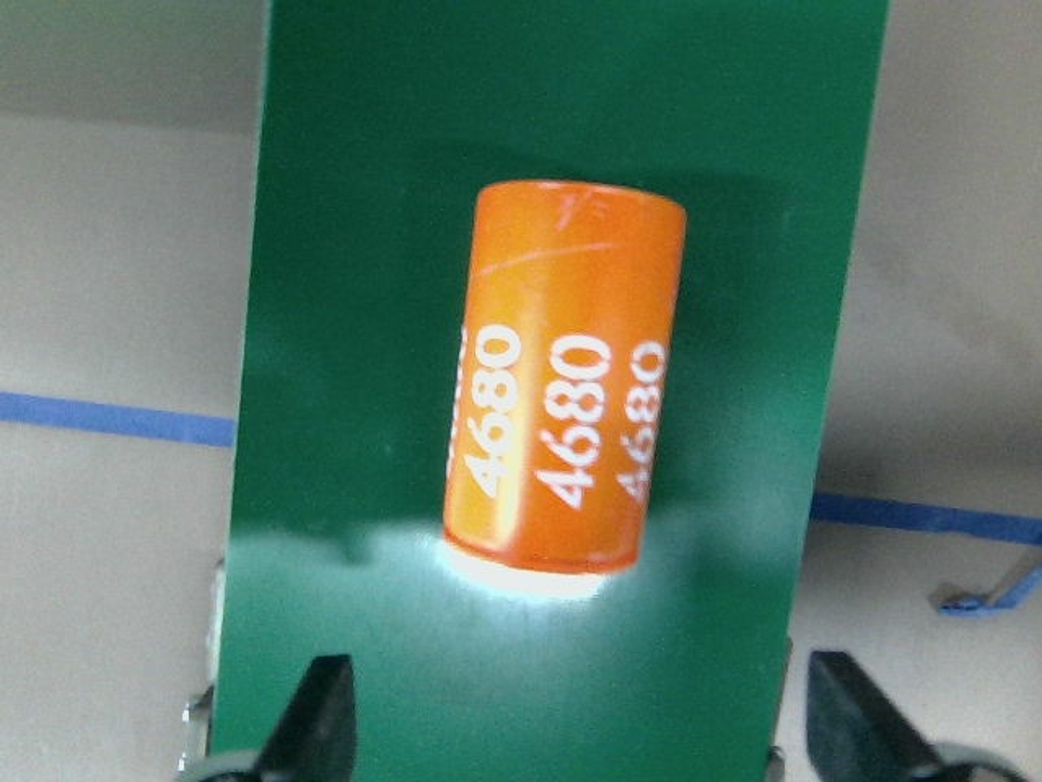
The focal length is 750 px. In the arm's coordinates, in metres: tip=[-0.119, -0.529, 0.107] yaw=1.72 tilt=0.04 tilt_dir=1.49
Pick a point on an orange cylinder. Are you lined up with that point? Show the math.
Orange cylinder: at (573, 259)
Where the gripper would land: (566, 597)
Error right in the picture ≈ -0.001 m
Error up in the picture ≈ 0.085 m
Picture right, in the arm's axes = (cos(yaw), sin(yaw)) = (cos(1.72), sin(1.72)) = (-0.149, 0.989)
Picture up, in the arm's axes = (-sin(yaw), cos(yaw)) = (-0.989, -0.149)
Move = error right × picture right + error up × picture up = -0.001 × (-0.149, 0.989) + 0.085 × (-0.989, -0.149) = (-0.084, -0.014) m
Goal = tip + move = (-0.119, -0.529) + (-0.084, -0.014) = (-0.203, -0.543) m
Length of the move = √((-0.084)² + (-0.014)²) = 0.085 m
Lined up (within 0.02 m)? 0.085 ≥ 0.02, so no
